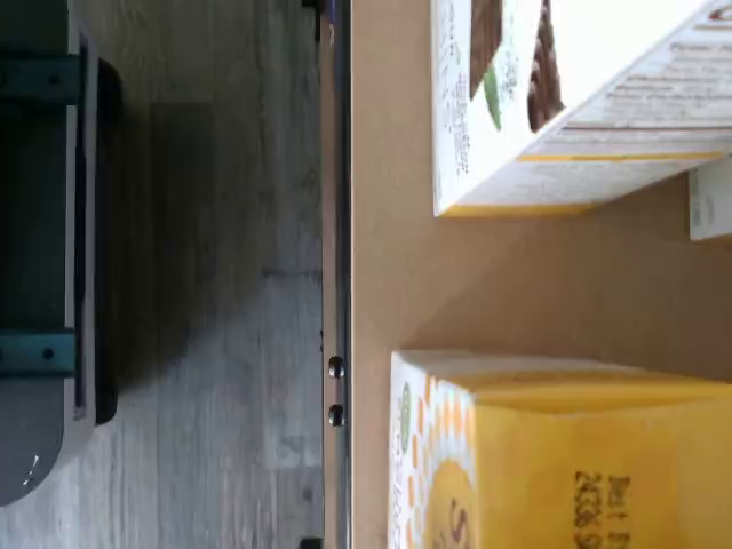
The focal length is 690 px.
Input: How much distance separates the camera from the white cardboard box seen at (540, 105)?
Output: about 128mm
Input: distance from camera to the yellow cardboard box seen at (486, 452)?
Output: about 110mm
